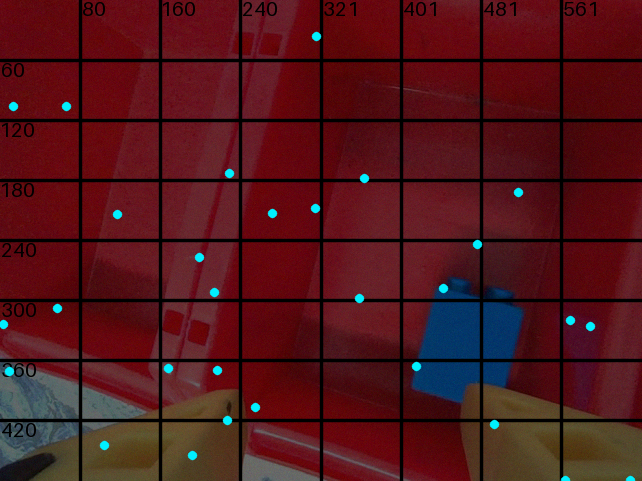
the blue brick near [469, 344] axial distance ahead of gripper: 0.053 m
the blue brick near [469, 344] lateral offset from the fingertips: 0.042 m right
